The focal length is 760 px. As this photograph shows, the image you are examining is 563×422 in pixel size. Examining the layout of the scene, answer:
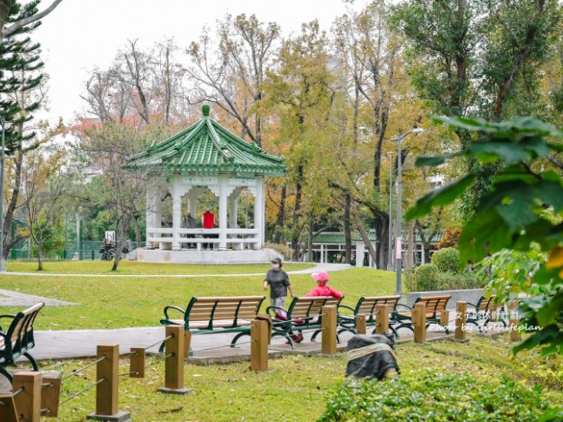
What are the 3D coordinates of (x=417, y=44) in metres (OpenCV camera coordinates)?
(4.41, -5.39, 24.81)

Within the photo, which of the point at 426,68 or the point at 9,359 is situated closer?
the point at 9,359

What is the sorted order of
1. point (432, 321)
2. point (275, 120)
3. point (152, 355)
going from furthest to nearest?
point (275, 120) → point (432, 321) → point (152, 355)

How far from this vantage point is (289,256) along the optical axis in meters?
42.9

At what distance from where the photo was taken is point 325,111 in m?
40.6

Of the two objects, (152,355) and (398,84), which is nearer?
(152,355)

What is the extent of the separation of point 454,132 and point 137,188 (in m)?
12.2

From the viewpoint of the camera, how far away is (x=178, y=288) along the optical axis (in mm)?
22021

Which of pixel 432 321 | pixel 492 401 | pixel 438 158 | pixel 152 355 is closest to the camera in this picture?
pixel 438 158

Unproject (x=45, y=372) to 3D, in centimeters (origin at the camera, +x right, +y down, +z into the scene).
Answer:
(-222, 152, 717)

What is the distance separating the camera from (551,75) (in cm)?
2665

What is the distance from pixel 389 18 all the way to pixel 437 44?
200 cm

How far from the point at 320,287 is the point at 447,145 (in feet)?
75.5

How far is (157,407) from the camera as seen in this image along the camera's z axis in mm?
7832

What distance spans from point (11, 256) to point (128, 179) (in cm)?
1520

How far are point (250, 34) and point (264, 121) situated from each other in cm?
559

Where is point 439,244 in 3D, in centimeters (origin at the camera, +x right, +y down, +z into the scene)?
(1076, 232, 5226)

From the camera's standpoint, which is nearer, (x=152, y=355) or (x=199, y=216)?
(x=152, y=355)

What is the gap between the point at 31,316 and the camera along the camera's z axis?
8.86 meters

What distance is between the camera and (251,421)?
7.35m

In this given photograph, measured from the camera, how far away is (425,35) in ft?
80.5

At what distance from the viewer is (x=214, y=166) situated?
31.8 metres

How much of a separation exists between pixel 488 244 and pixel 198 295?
19255 mm
